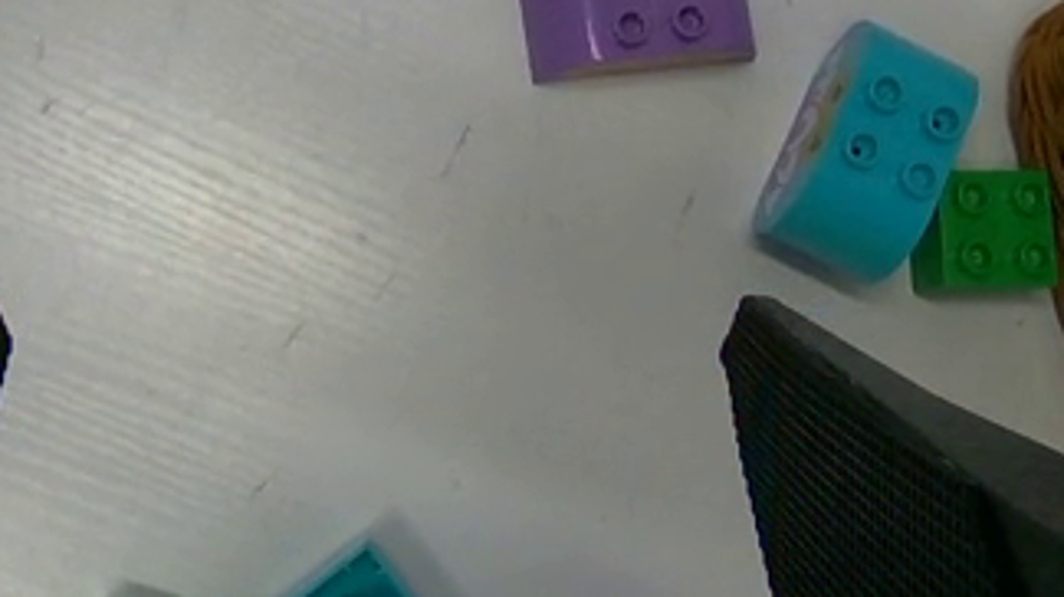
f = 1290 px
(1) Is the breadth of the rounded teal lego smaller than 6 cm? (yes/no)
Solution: Yes.
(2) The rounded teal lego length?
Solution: About 5.9 cm, I think.
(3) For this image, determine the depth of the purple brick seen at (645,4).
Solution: It's roughly 33.6 cm from the lens.
